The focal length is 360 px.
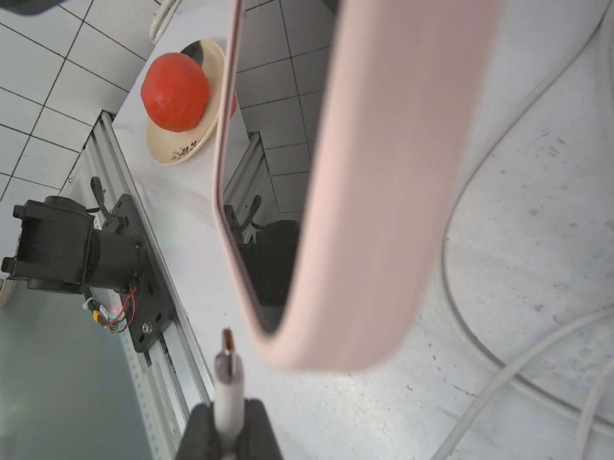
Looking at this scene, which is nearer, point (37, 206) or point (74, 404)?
point (37, 206)

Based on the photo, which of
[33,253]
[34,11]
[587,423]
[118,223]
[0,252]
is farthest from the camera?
[118,223]

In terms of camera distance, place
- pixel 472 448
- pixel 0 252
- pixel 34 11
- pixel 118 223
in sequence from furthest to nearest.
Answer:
pixel 118 223, pixel 0 252, pixel 472 448, pixel 34 11

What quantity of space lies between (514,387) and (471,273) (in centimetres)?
5.9

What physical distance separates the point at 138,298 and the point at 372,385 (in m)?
0.282

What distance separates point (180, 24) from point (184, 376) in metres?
0.453

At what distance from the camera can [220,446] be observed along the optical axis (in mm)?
79

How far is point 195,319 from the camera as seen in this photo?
0.361 meters

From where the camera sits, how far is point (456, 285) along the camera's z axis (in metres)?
0.248

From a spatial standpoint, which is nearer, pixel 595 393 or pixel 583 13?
pixel 595 393

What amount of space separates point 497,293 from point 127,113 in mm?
544

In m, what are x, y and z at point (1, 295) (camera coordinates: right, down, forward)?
(-0.622, 0.128, 0.632)

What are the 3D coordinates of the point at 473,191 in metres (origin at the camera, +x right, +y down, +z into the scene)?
(0.099, -0.023, 0.253)

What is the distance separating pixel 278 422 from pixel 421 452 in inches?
4.09

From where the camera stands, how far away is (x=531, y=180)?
0.783 ft

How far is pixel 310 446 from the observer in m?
0.273

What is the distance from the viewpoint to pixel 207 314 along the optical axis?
355 millimetres

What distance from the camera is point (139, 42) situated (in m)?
0.559

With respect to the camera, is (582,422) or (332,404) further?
(332,404)

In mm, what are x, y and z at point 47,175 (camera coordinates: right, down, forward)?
(-482, -94, 588)

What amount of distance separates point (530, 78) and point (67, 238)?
38.3cm

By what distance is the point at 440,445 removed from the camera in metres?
0.235

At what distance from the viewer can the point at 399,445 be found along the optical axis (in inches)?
9.68
